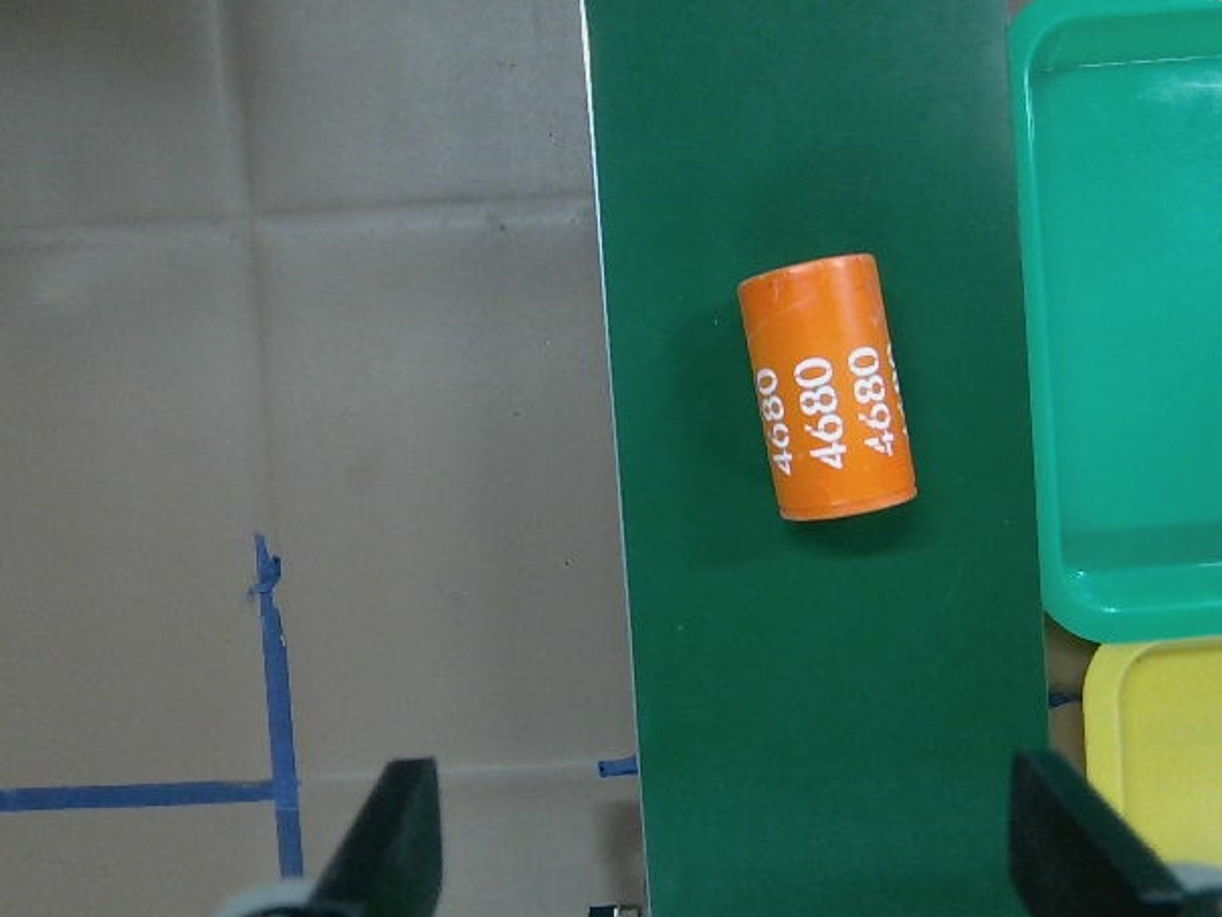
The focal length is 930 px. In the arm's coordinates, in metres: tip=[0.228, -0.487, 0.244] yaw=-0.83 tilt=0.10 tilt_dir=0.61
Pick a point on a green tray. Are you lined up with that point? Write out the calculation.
Green tray: at (1152, 83)
Going straight down, the gripper lands at: (680, 606)
Error right in the picture ≈ 0.206 m
Error up in the picture ≈ 0.207 m
Picture right, in the arm's axes = (cos(yaw), sin(yaw)) = (cos(-0.83), sin(-0.83)) = (0.675, -0.738)
Picture up, in the arm's axes = (-sin(yaw), cos(yaw)) = (0.738, 0.675)
Move = error right * picture right + error up * picture up = 0.206 * (0.675, -0.738) + 0.207 * (0.738, 0.675) = (0.292, -0.012) m
Goal = tip + move = (0.228, -0.487) + (0.292, -0.012) = (0.520, -0.499) m
Distance to move = sqrt(0.292^2 + (-0.012)^2) = 0.292 m
Lined up (within 0.02 m)? 0.292 >= 0.02, so no
